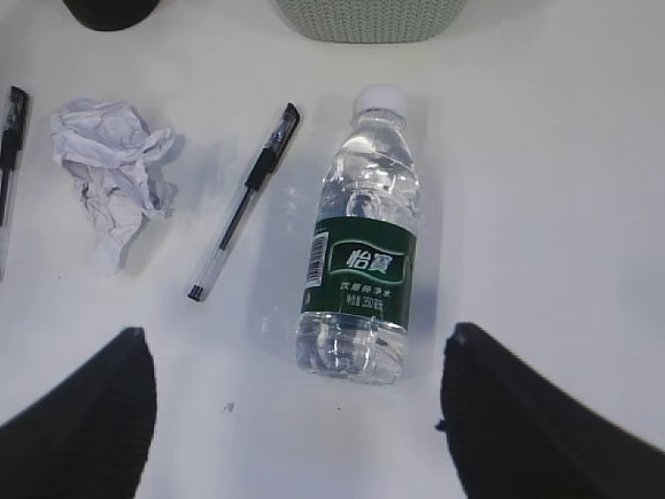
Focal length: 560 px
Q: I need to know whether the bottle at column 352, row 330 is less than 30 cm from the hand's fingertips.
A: yes
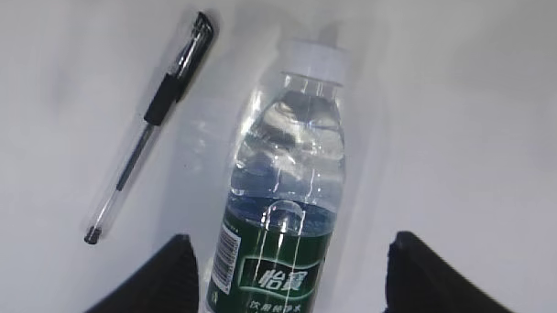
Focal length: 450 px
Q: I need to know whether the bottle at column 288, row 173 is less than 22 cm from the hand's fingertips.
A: yes
